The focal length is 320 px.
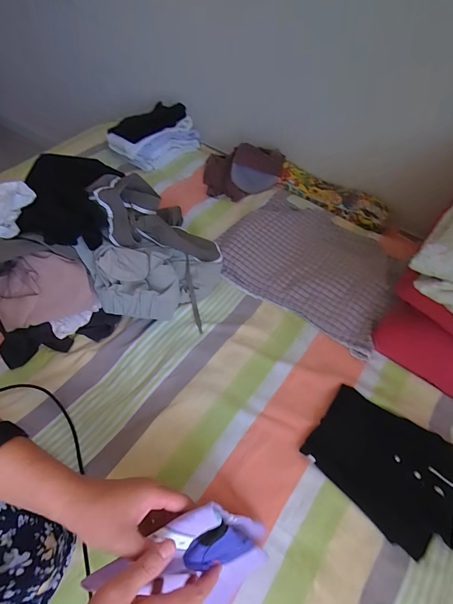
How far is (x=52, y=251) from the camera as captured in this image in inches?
24.62

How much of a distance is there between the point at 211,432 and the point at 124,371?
0.203m

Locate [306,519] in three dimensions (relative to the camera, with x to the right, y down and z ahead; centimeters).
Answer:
(12.0, 32.9, 44.7)

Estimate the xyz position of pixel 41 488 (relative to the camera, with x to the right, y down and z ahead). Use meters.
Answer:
(-0.178, 0.180, 0.287)

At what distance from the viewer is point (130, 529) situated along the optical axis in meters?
0.290

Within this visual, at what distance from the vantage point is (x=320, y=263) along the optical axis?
756 mm

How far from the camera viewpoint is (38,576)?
0.344 m

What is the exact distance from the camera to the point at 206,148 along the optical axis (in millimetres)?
1167

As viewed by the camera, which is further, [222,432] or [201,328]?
[201,328]

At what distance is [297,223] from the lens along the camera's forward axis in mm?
854

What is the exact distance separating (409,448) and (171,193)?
0.832m

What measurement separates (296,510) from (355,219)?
0.768m

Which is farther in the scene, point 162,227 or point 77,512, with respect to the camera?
point 162,227

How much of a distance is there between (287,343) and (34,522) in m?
0.489

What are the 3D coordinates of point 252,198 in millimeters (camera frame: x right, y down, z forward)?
(74, -294, 955)

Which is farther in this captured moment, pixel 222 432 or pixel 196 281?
pixel 196 281

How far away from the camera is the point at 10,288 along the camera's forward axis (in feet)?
2.012

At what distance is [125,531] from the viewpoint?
0.288 meters

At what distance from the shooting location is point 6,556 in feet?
1.081

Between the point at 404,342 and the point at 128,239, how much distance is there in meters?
0.593

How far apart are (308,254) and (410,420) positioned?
430 mm

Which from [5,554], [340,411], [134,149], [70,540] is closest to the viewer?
[5,554]

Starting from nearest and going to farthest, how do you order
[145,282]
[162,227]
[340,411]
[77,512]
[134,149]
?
[77,512] < [340,411] < [145,282] < [162,227] < [134,149]
